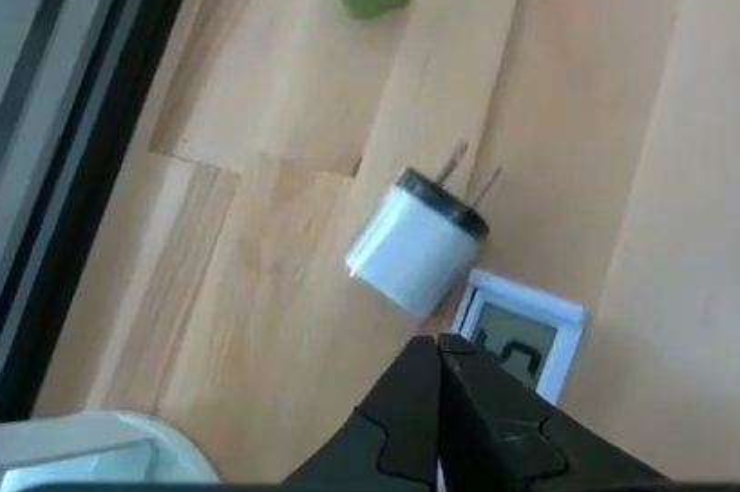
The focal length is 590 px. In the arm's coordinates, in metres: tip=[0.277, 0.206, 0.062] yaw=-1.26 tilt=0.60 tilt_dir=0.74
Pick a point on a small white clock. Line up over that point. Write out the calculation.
Small white clock: pixel (516, 321)
Spot straight below the gripper: (484, 360)
Error right in the image ≈ 0.010 m
Error up in the image ≈ 0.011 m
Image right, in the arm's axes = (cos(yaw), sin(yaw)) = (cos(-1.26), sin(-1.26)) = (0.306, -0.952)
Image up, in the arm's axes = (-sin(yaw), cos(yaw)) = (0.952, 0.306)
Move = error right × image right + error up × image up = 0.010 × (0.306, -0.952) + 0.011 × (0.952, 0.306) = (0.014, -0.006) m
New position = tip + move = (0.277, 0.206) + (0.014, -0.006) = (0.291, 0.200) m
Length of the move = √(0.014² + (-0.006)²) = 0.015 m
Lined up to begin with (within 0.02 m)? 0.015 < 0.02, so yes
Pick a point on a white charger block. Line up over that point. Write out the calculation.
White charger block: pixel (417, 246)
Spot straight below the gripper: (484, 360)
Error right in the image ≈ -0.014 m
Error up in the image ≈ 0.031 m
Image right, in the arm's axes = (cos(yaw), sin(yaw)) = (cos(-1.26), sin(-1.26)) = (0.306, -0.952)
Image up, in the arm's axes = (-sin(yaw), cos(yaw)) = (0.952, 0.306)
Move = error right × image right + error up × image up = -0.014 × (0.306, -0.952) + 0.031 × (0.952, 0.306) = (0.025, 0.023) m
New position = tip + move = (0.277, 0.206) + (0.025, 0.023) = (0.302, 0.229) m
Length of the move = √(0.025² + 0.023²) = 0.034 m
Lined up to begin with (within 0.02 m)? 0.034 ≥ 0.02, so no
